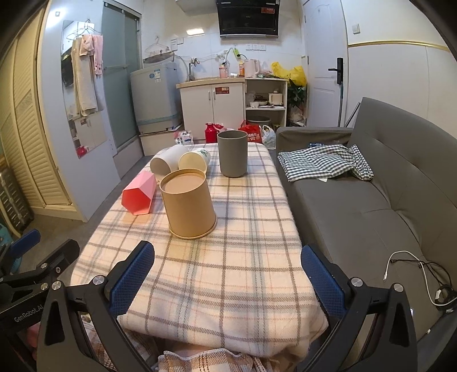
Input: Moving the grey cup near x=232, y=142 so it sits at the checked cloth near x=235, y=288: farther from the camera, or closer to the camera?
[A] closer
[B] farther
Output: A
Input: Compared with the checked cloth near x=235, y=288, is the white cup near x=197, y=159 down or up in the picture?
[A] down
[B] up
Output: B
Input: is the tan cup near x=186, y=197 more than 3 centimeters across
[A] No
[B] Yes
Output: B
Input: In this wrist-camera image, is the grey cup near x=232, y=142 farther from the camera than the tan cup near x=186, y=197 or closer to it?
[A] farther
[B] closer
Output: A
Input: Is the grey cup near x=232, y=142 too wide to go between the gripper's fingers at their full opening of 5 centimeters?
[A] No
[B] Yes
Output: B
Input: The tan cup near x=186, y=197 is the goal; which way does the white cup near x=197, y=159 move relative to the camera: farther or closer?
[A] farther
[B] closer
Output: B
